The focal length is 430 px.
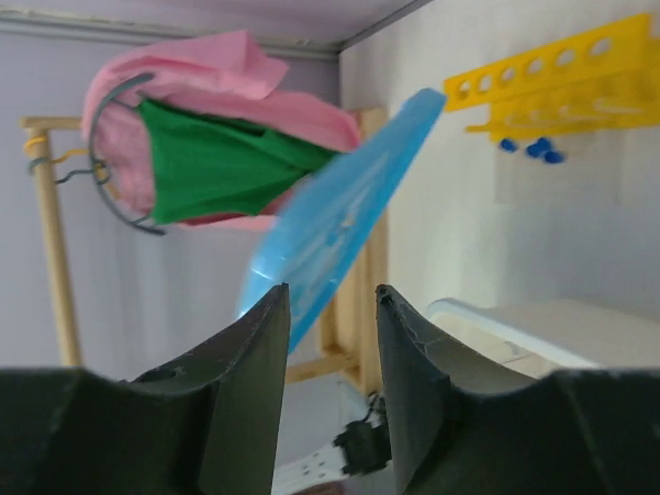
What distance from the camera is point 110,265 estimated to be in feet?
2.780

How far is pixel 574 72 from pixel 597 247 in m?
0.190

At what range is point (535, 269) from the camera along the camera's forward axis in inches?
20.66

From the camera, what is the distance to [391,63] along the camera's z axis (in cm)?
75.9

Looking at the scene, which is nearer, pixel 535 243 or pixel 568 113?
pixel 568 113

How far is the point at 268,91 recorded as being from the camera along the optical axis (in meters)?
0.634

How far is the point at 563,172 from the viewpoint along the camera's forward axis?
0.475 metres

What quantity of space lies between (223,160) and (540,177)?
50.0 centimetres

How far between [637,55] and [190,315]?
865 millimetres

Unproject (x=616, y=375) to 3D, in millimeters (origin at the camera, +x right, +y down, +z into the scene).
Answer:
(23, 10, 34)

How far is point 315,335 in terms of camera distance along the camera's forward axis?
3.511 ft

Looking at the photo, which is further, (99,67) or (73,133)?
(99,67)

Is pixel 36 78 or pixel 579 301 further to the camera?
pixel 36 78

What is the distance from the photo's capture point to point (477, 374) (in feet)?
0.238

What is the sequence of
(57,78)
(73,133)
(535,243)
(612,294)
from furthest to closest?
1. (57,78)
2. (73,133)
3. (535,243)
4. (612,294)

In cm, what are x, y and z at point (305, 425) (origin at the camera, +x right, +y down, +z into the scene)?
(-6.1, 45.2, 109.1)

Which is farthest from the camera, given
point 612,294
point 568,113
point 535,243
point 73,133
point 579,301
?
point 73,133

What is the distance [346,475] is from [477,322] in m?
0.482

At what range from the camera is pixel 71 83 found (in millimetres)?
764

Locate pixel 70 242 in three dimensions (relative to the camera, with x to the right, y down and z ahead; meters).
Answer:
(-0.489, -0.011, 0.811)

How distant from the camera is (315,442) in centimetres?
110.9

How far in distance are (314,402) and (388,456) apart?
14.76 inches

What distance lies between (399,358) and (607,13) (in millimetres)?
488
